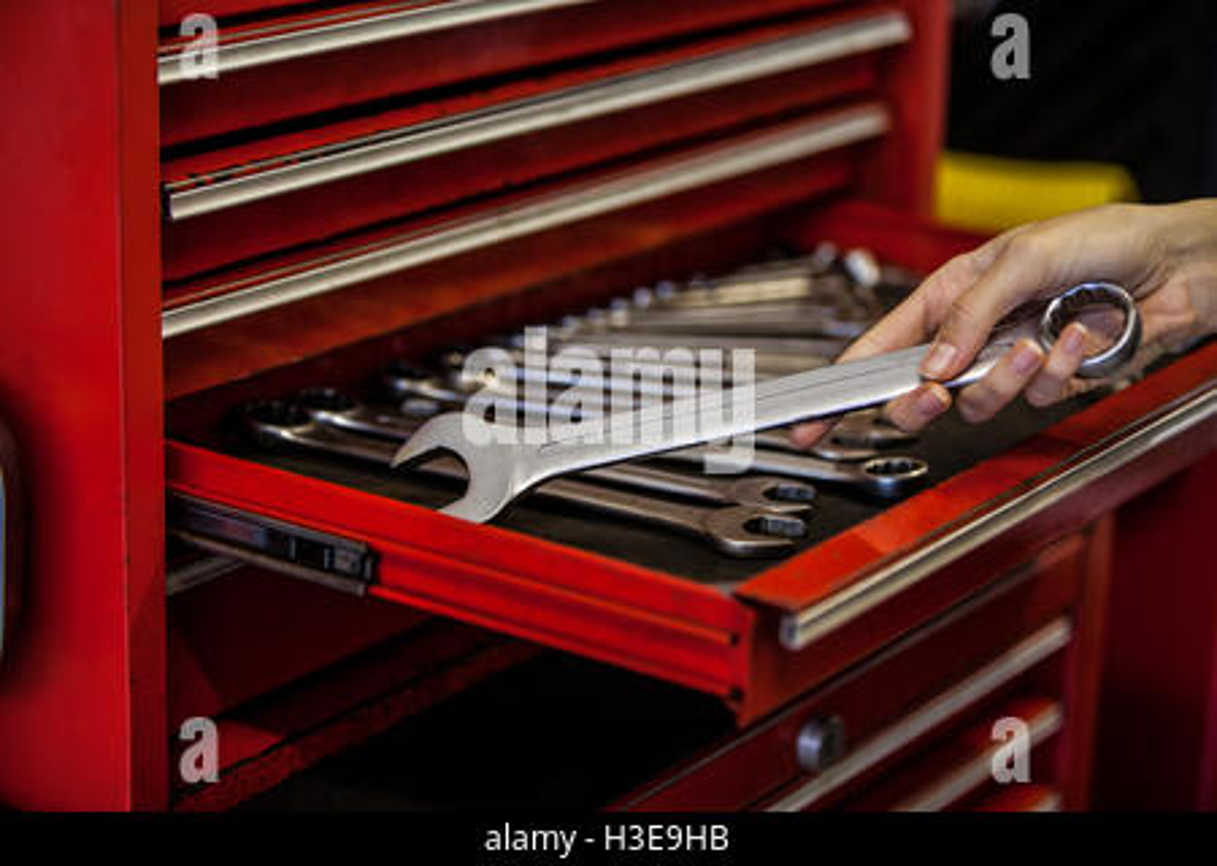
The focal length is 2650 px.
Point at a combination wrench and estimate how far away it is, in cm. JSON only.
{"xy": [718, 412], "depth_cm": 131.2}
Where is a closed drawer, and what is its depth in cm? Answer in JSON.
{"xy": [509, 133], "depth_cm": 156.1}
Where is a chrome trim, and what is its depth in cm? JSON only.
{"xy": [534, 115], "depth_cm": 158.1}
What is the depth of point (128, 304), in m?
1.321
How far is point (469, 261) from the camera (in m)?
1.613
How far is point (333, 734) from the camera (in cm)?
151.4
